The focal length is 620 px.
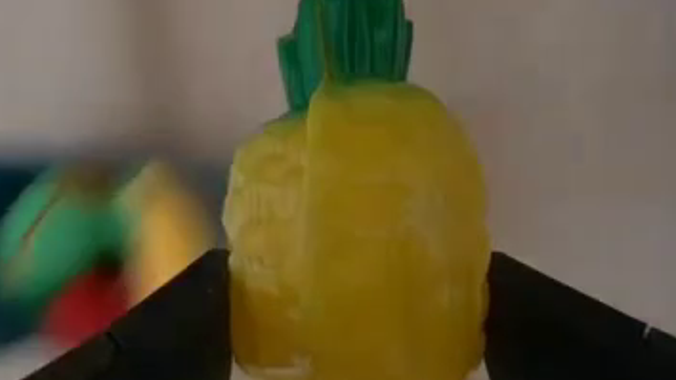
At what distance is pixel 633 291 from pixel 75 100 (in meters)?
0.257

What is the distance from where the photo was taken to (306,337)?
8.7cm

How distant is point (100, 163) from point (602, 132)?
223 mm

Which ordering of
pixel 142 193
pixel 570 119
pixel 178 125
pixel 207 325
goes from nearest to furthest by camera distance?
1. pixel 207 325
2. pixel 570 119
3. pixel 142 193
4. pixel 178 125

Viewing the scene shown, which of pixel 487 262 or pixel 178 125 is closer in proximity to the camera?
pixel 487 262

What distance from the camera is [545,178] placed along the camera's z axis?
0.232m

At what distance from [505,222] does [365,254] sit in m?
0.164

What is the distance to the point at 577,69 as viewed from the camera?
0.730 ft

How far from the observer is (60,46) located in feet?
0.968

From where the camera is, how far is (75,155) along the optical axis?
0.988ft

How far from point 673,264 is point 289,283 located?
184 mm

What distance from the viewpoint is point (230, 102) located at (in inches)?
10.58

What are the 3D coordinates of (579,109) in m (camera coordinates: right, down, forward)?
(0.085, -0.029, 0.225)

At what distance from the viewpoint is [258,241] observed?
92 millimetres

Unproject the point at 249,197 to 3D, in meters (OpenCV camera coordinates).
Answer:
(-0.014, 0.001, 0.094)

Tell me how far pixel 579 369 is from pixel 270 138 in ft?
0.174

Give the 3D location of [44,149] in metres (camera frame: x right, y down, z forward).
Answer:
(-0.150, -0.021, 0.307)

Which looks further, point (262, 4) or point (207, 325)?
point (262, 4)

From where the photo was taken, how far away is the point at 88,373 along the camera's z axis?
0.205 feet

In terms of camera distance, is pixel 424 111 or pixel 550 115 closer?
pixel 424 111

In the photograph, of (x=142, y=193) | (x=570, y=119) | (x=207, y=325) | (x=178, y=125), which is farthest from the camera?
(x=178, y=125)

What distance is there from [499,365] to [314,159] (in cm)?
4.3

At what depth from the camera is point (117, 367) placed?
0.064 metres
